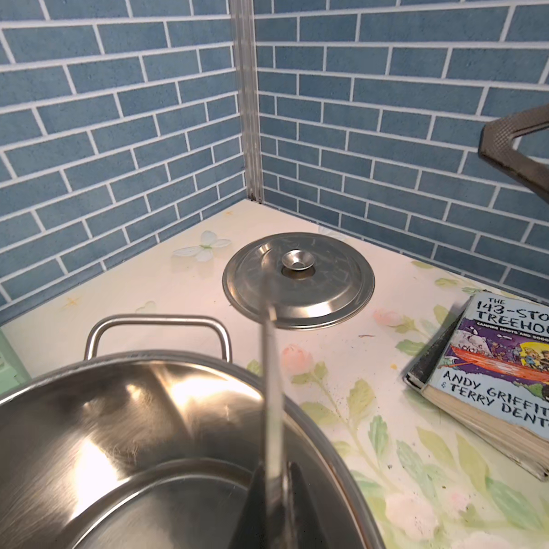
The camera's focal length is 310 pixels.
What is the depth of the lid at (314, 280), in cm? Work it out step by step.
Actual size ≈ 25.4 cm
Opposite edges: (223, 280), (374, 280)
Size in the image = 374 - 223 = 151 px
Distance = focal length * actual size / size in the image = 310 * 25.4 / 151 = 52.1 cm
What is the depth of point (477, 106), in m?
0.452
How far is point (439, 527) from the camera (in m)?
0.275
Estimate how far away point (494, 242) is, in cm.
52.8
